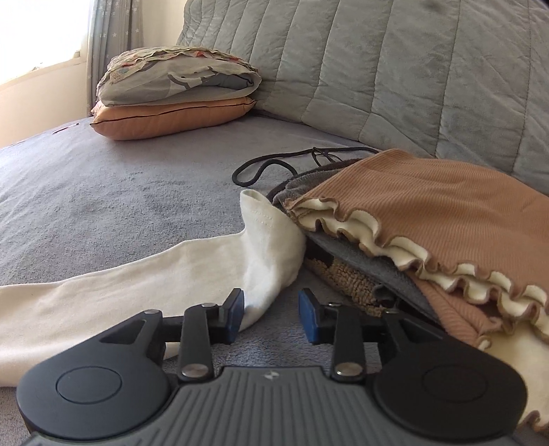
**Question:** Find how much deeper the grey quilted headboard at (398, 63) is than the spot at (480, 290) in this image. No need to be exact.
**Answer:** About 26 cm

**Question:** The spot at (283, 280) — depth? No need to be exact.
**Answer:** About 16 cm

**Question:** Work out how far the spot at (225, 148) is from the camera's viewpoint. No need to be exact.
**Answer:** About 44 cm

